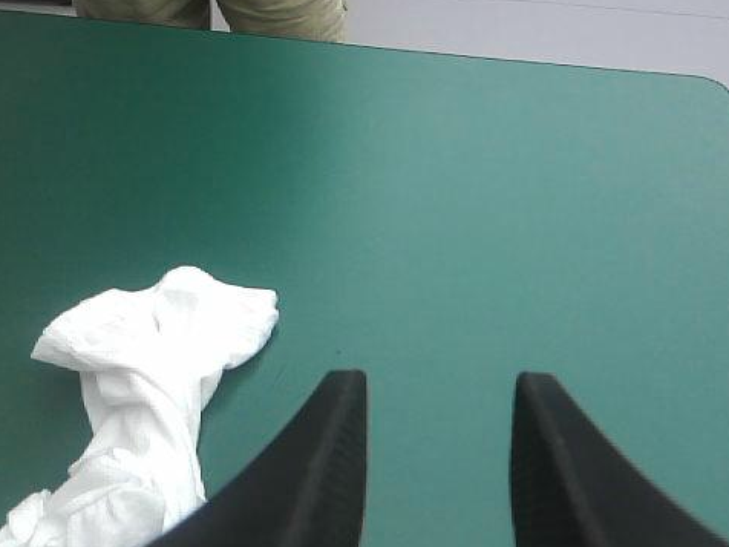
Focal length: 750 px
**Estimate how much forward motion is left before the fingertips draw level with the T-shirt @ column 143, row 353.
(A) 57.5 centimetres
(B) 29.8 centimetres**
B

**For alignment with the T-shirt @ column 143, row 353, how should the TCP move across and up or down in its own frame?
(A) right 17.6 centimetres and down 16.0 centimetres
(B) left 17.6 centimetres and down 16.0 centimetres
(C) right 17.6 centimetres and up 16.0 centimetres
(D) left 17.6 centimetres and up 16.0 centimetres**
B

